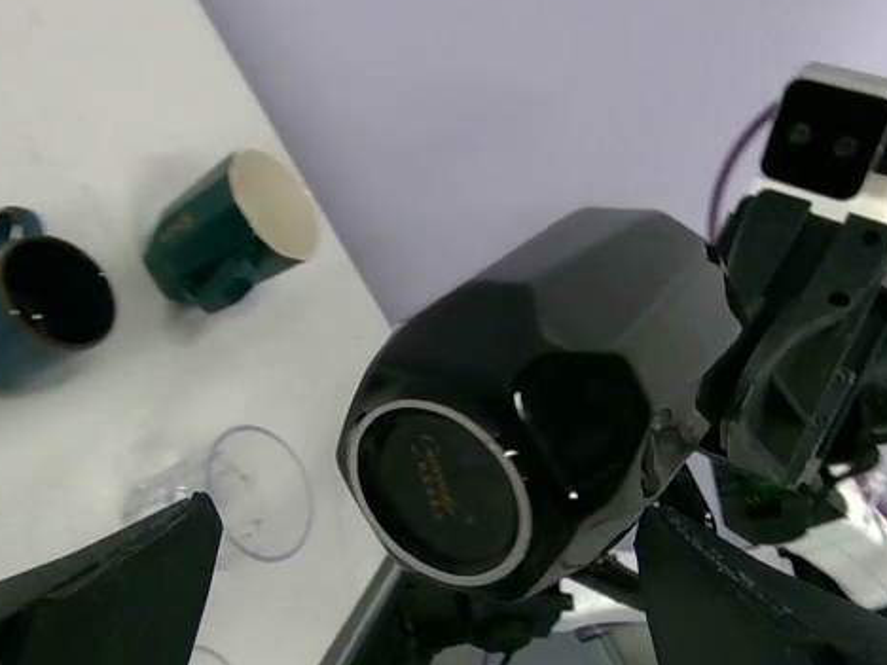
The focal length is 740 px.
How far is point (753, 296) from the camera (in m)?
0.26
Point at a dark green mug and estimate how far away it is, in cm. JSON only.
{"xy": [230, 224], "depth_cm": 47.9}
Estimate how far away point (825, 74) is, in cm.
28.4
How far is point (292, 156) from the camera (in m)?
0.79
